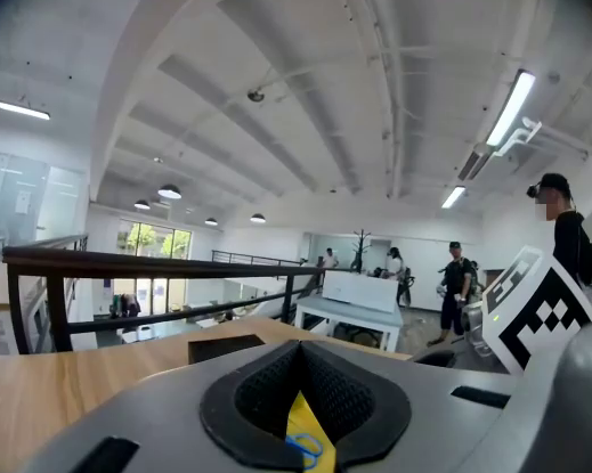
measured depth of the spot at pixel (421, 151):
2.80 m
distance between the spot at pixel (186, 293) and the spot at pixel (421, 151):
8.26 m
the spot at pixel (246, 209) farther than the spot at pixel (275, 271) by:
5.74 m
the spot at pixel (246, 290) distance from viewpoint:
7.43 m
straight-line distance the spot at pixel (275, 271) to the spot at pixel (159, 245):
6.55 m
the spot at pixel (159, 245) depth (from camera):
5.44 m
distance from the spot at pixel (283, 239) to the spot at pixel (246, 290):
3.16 m
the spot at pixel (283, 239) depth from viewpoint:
6.23 m
